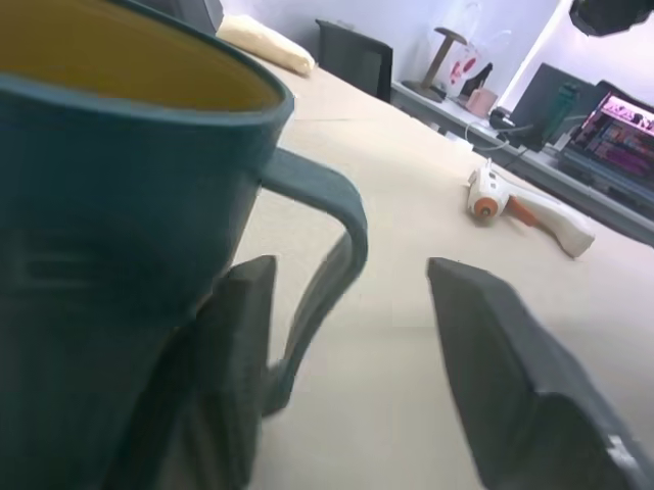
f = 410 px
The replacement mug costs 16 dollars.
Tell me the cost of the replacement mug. 16 dollars
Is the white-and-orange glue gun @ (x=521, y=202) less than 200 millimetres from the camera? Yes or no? no
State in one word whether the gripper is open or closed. Open
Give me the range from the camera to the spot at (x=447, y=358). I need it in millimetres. 87 millimetres
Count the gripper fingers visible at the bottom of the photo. There are two gripper fingers.
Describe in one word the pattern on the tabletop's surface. Plain
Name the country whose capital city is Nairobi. Nairobi is the capital of Kenya.
